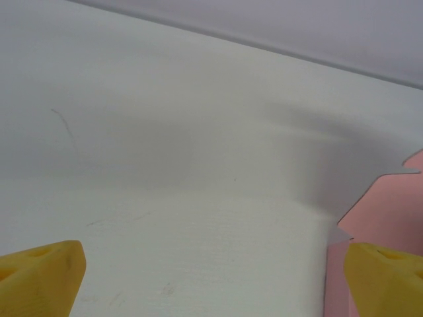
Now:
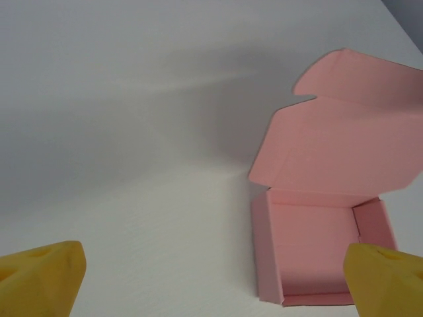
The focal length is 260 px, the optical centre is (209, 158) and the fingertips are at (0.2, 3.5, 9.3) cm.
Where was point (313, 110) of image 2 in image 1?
[414, 182]
